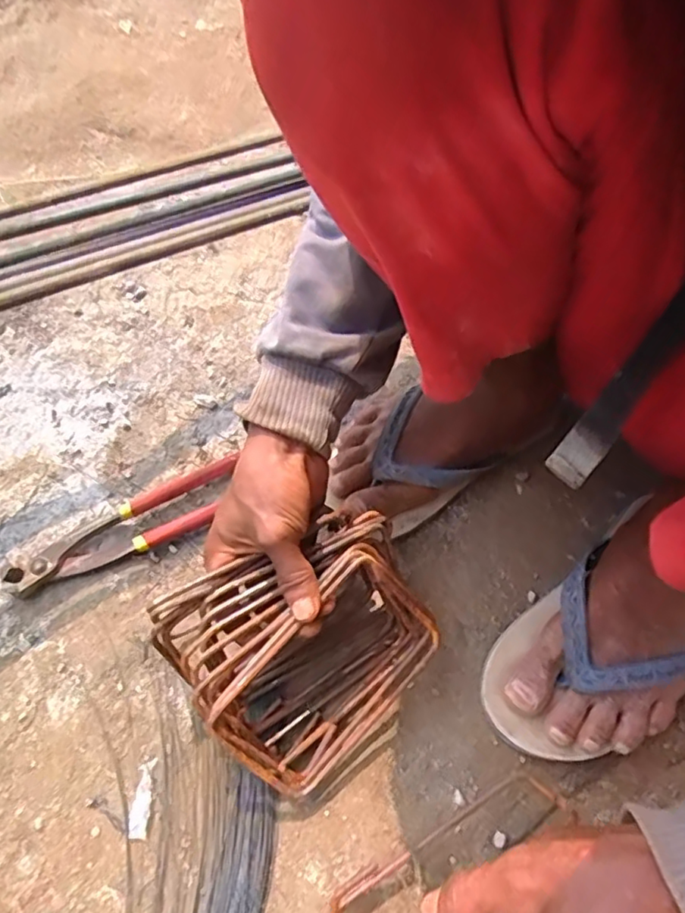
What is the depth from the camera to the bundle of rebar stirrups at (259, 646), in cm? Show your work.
Edges: (201, 718), (426, 607)
Real size across the view ≈ 17.0 cm
Size in the image = √((426 - 201)² + (718 - 607)²) = 251 px
Focal length ≈ 600 px
Depth = focal length · real size / size in the image = 600 · 17.0 / 251 = 40.6 cm
